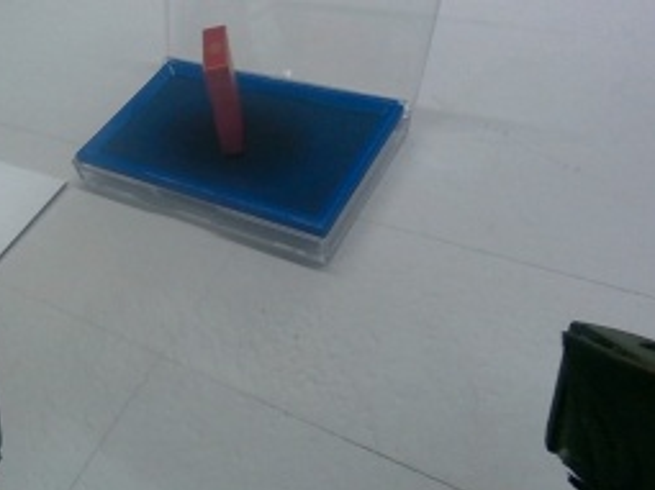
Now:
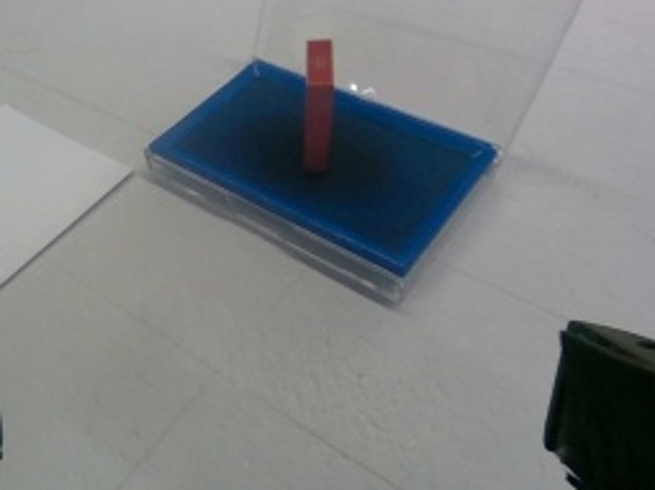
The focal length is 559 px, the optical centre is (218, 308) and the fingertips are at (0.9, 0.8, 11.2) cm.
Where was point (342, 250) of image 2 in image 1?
[267, 222]
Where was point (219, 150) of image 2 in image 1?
[147, 149]
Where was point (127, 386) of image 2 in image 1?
[76, 383]
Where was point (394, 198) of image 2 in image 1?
[310, 166]
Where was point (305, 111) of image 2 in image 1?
[209, 97]
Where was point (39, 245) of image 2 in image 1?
out of view
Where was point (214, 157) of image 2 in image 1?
[140, 157]
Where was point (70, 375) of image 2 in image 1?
[22, 382]
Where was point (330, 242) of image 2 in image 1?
[254, 217]
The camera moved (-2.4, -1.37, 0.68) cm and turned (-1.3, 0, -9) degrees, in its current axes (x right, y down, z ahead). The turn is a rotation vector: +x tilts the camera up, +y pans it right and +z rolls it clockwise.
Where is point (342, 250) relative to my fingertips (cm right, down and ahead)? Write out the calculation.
Match in image 1: (267, 222)
Lens distortion: small
With the camera's turn undone = (267, 222) rotated by (1.3, 0, 9) degrees = (281, 218)
Disparity in x = 281 − 342 = -61 px
Pixels from centre = 281 − 218 = 63 px
Depth = (focal length × move right − pixels from centre × move ahead) ÷ disparity = (559 × (-2.4) − 63 × 0.68) ÷ (-61) = (-1341.6 − 42.84) ÷ (-61) = -1384.44 ÷ (-61) = 22.7 cm
Right of the camera = (x − centre x) × depth ÷ focal length = (342 − 218) × 22.7 ÷ 559 = 5.0 cm
Down from the camera = (y − centre y) × depth ÷ focal length = (250 − 308) × 22.7 ÷ 559 = -2.4 cm
Offset = (right, down, depth) − fingertips = (5.0, -2.4, 22.7) − (0.9, 0.8, 11.2) = (4.1, -3.2, 11.5) cm
If I closed now, would that point be between the fingertips? no
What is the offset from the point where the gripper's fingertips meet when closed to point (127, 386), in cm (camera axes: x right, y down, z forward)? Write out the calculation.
Match in image 1: (76, 383)
Lens distortion: small
With the camera's turn undone = (76, 383) rotated by (1.3, 0, 9) degrees = (67, 347)
Disparity in x = 67 − 127 = -60 px
Pixels from centre = 67 − 218 = -151 px
Depth = (focal length × move right − pixels from centre × move ahead) ÷ disparity = (559 × (-2.4) − (-151) × 0.68) ÷ (-60) = (-1341.6 − (-102.68)) ÷ (-60) = -1238.92 ÷ (-60) = 20.6 cm
Right of the camera = (x − centre x) × depth ÷ focal length = (127 − 218) × 20.6 ÷ 559 = -3.4 cm
Down from the camera = (y − centre y) × depth ÷ focal length = (386 − 308) × 20.6 ÷ 559 = 2.9 cm
Offset = (right, down, depth) − fingertips = (-3.4, 2.9, 20.6) − (0.9, 0.8, 11.2) = (-4.3, 2.1, 9.4) cm
If I closed now, would that point be between the fingertips? no
